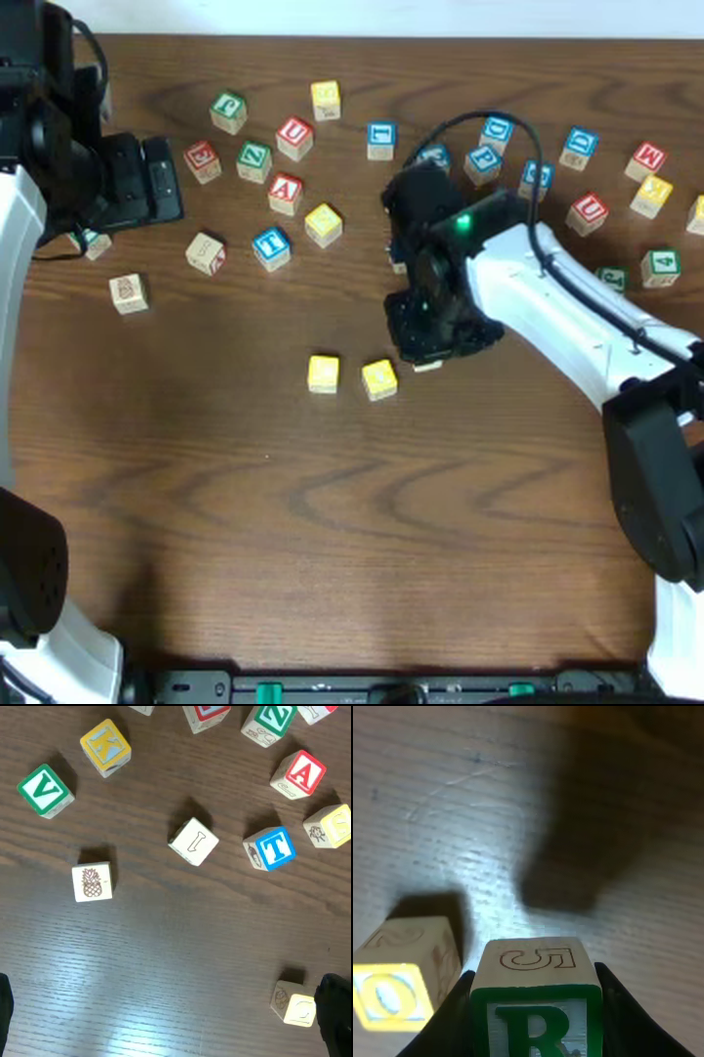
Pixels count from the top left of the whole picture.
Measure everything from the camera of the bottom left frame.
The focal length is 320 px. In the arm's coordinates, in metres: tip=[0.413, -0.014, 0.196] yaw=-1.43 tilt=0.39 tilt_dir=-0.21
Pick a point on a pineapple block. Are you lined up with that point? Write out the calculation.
Pineapple block: pixel (91, 882)
Spot straight below the gripper: (129, 898)
Gap right in the picture ≈ -0.033 m
Gap up in the picture ≈ 0.019 m
Picture right, in the arm's axes = (cos(yaw), sin(yaw)) = (cos(-1.43), sin(-1.43)) = (0.140, -0.990)
Picture up, in the arm's axes = (-sin(yaw), cos(yaw)) = (0.990, 0.140)
Move = gap right × picture right + gap up × picture up = -0.033 × (0.140, -0.990) + 0.019 × (0.990, 0.140) = (0.014, 0.035) m
New position = tip + move = (0.413, -0.014) + (0.014, 0.035) = (0.427, 0.021) m
Length of the move = √(0.014² + 0.035²) = 0.038 m
Lined up (within 0.02 m)? 0.038 ≥ 0.02, so no
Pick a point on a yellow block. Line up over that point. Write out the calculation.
Yellow block: pixel (295, 1004)
Spot straight below the gripper: (129, 898)
Gap right in the picture ≈ 0.154 m
Gap up in the picture ≈ -0.098 m
Picture right, in the arm's axes = (cos(yaw), sin(yaw)) = (cos(-1.43), sin(-1.43)) = (0.140, -0.990)
Picture up, in the arm's axes = (-sin(yaw), cos(yaw)) = (0.990, 0.140)
Move = gap right × picture right + gap up × picture up = 0.154 × (0.140, -0.990) + (-0.098) × (0.990, 0.140) = (-0.075, -0.166) m
New position = tip + move = (0.413, -0.014) + (-0.075, -0.166) = (0.338, -0.180) m
Length of the move = √((-0.075)² + (-0.166)²) = 0.182 m
Lined up before moving (within 0.02 m)? 0.182 ≥ 0.02, so no
